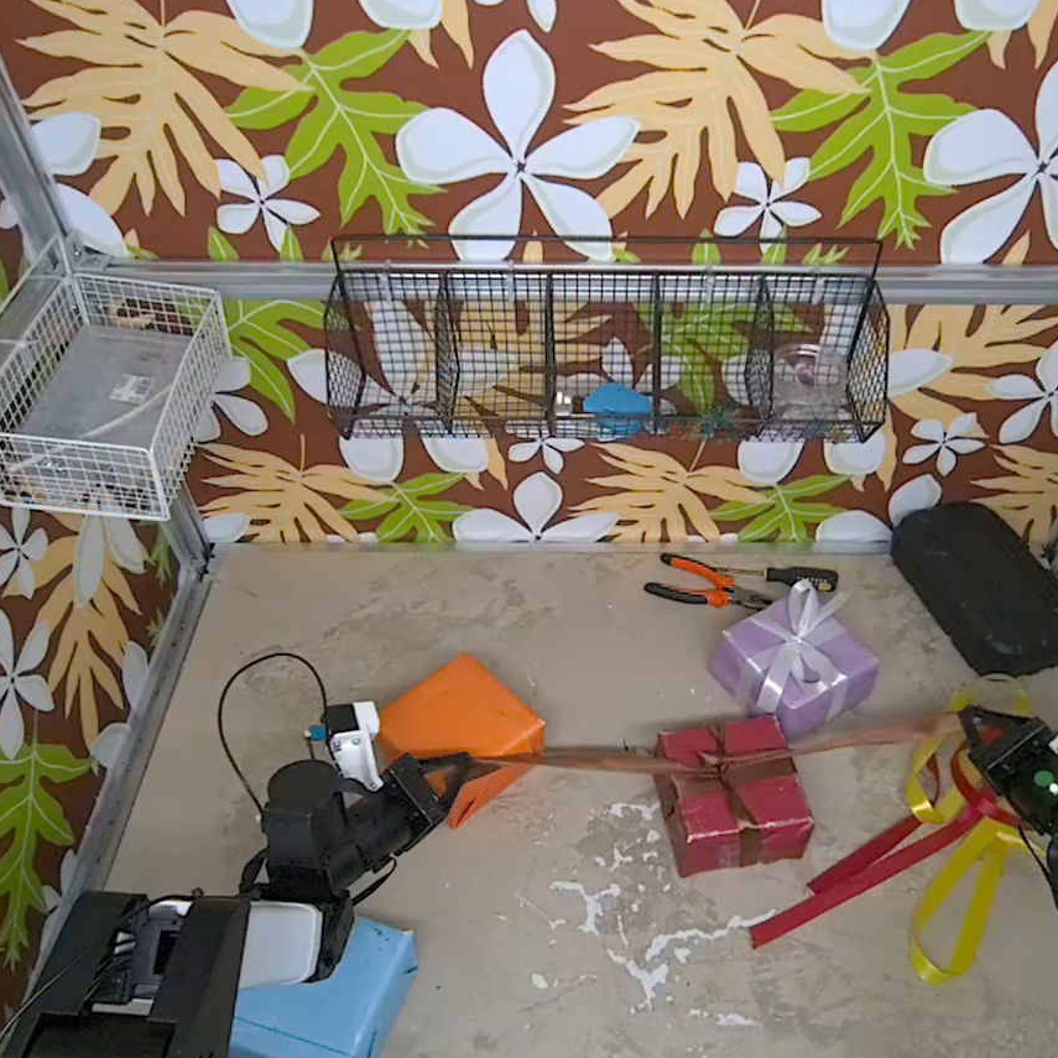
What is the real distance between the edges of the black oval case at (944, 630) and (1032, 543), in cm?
17.5
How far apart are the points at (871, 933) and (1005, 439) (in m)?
0.641
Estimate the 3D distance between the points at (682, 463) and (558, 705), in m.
0.355
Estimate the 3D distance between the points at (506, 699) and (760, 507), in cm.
47.1
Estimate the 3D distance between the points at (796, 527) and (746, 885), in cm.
53.2
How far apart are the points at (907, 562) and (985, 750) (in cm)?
44.8
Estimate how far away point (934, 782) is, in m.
1.007
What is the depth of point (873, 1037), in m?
0.843
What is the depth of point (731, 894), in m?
0.927
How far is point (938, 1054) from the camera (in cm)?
83.5
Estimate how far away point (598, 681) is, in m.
1.098
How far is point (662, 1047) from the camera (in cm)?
83.7
